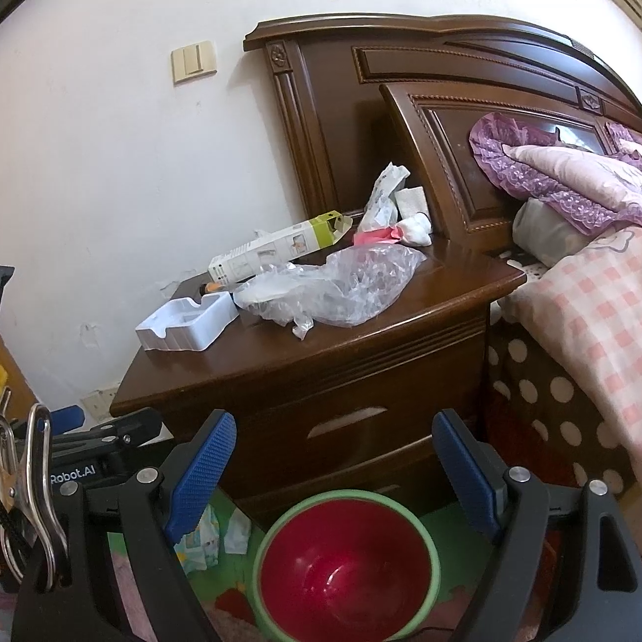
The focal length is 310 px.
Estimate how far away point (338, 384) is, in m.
0.310
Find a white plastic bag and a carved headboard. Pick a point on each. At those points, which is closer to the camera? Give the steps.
White plastic bag: at (360, 279), depth ≈ 26.1 cm
Carved headboard: at (314, 83), depth ≈ 43.0 cm
Comparison: 26.1 < 43.0
Answer: white plastic bag
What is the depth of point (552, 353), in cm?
26.0
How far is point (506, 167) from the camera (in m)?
0.417
